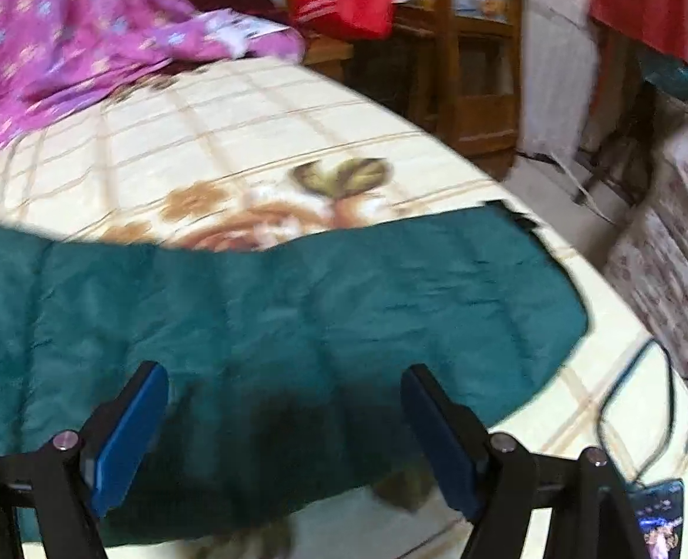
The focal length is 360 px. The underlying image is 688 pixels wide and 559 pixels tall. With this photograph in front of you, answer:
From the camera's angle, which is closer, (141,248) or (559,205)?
(141,248)

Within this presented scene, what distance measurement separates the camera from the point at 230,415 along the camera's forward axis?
0.429 feet

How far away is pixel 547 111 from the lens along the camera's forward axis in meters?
1.037

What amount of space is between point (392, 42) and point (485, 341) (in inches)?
35.29

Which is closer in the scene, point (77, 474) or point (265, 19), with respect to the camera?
point (77, 474)

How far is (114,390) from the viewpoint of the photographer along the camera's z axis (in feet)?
0.397

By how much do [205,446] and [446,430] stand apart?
3.53 inches

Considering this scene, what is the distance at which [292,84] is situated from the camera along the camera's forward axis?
43.3 cm

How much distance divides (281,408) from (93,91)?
0.763m

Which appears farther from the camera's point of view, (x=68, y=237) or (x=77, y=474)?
(x=68, y=237)

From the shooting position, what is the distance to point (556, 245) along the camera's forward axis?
9.91 inches

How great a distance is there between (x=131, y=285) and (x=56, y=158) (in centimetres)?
32.1

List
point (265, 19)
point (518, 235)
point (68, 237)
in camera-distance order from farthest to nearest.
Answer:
point (265, 19) > point (68, 237) > point (518, 235)

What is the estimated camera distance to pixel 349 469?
125 mm

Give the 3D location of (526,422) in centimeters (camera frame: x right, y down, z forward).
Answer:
(9.9, 7.4, 16.1)

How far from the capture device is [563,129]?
3.539 ft

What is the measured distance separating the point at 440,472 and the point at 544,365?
10.3 cm

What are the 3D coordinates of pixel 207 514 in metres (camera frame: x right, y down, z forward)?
(-0.046, 0.088, 0.106)

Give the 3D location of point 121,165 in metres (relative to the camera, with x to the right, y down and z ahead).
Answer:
(-0.217, -0.115, 0.293)

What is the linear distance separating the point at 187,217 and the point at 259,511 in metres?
0.206

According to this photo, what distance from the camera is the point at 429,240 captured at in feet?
0.675

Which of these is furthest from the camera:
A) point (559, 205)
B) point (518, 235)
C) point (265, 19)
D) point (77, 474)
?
point (559, 205)

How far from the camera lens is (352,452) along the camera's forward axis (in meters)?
0.129
